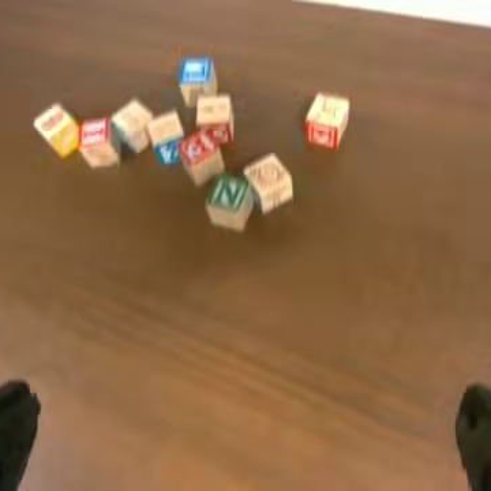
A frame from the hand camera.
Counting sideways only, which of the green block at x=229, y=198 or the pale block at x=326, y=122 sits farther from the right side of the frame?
the green block
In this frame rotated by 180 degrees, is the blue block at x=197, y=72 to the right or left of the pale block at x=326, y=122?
right
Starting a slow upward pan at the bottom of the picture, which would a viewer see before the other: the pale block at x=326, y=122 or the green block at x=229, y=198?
the green block
